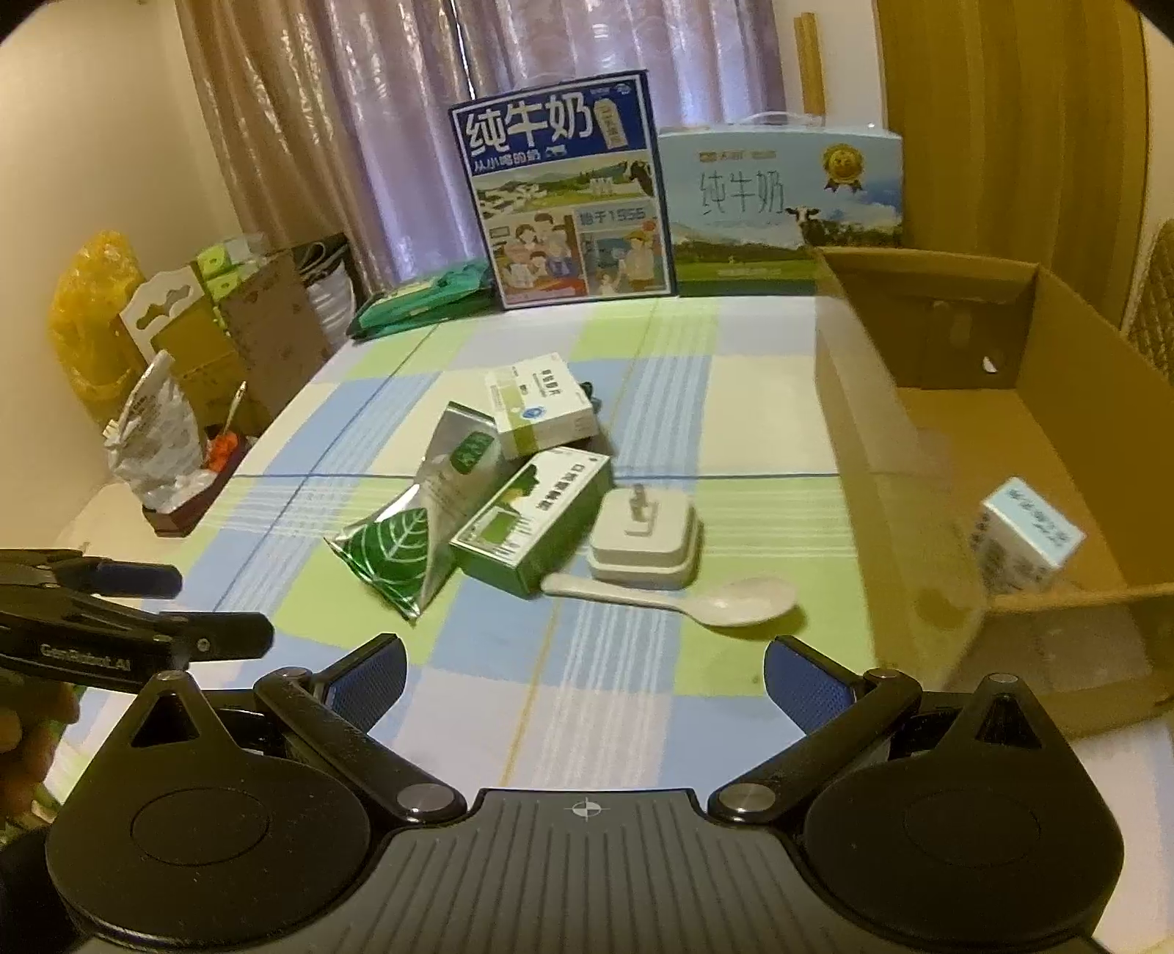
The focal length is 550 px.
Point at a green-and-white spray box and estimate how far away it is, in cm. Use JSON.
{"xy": [536, 521], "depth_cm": 34.5}
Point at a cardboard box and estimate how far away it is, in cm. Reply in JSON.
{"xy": [756, 197], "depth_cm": 50.8}
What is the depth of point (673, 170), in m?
0.51
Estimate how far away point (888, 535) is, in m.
0.24
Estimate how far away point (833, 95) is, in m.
0.67
